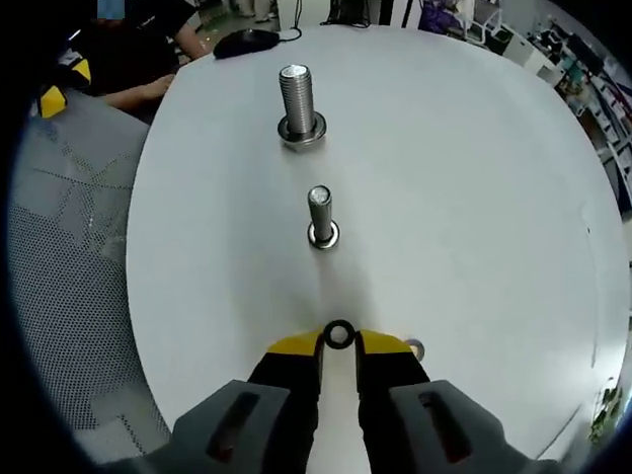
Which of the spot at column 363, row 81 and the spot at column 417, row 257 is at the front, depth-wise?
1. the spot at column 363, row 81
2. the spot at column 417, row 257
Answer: 2
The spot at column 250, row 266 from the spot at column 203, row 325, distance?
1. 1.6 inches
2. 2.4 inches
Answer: 2
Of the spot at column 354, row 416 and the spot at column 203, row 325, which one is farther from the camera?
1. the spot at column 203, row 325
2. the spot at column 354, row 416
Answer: 1
